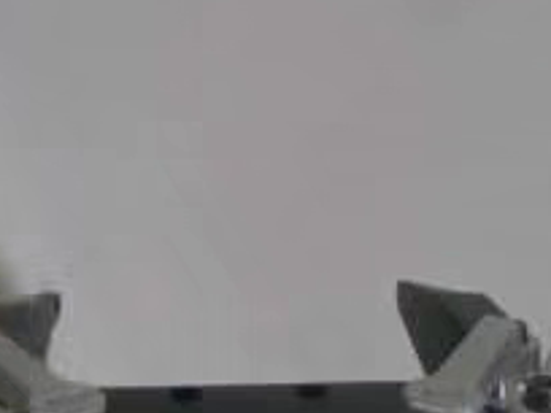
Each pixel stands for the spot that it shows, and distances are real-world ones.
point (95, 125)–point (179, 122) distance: 112mm.
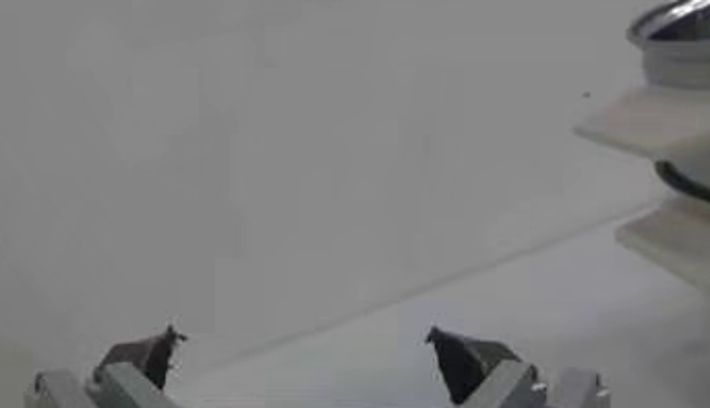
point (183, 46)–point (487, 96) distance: 280mm.
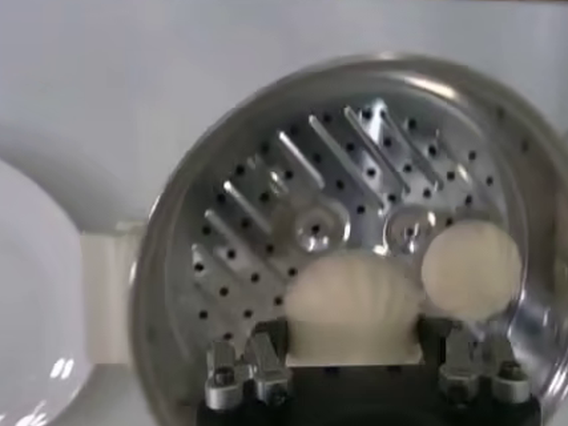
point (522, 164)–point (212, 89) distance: 293mm.
